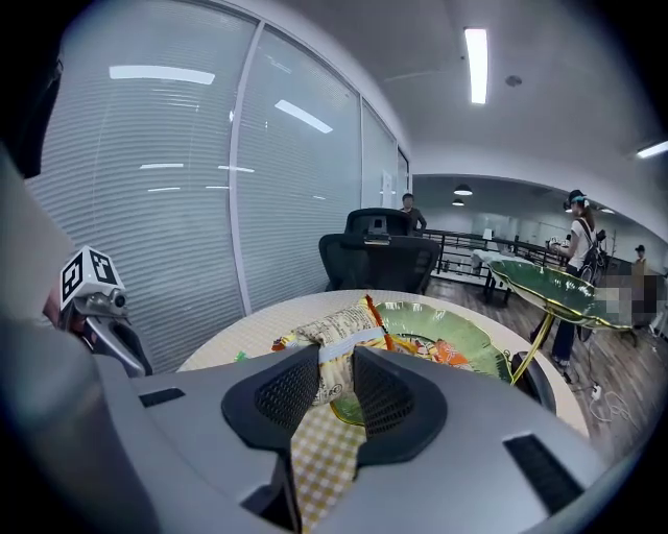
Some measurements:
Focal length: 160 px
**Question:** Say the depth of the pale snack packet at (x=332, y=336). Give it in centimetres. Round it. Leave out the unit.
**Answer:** 11

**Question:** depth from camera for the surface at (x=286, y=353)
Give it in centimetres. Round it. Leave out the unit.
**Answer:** 9

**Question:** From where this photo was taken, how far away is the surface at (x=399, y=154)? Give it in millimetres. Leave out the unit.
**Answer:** 2173

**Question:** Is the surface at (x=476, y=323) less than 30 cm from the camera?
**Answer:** no

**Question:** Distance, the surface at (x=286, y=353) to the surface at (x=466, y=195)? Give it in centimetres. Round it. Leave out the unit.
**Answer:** 432

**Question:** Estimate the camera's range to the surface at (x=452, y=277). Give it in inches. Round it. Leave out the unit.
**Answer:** 112

